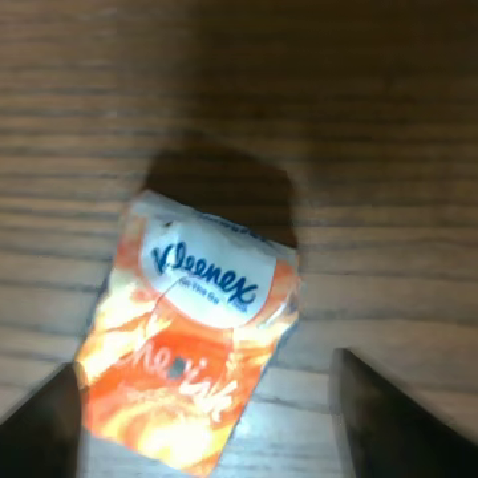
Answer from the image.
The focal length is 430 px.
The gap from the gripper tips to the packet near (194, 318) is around 19 millimeters.
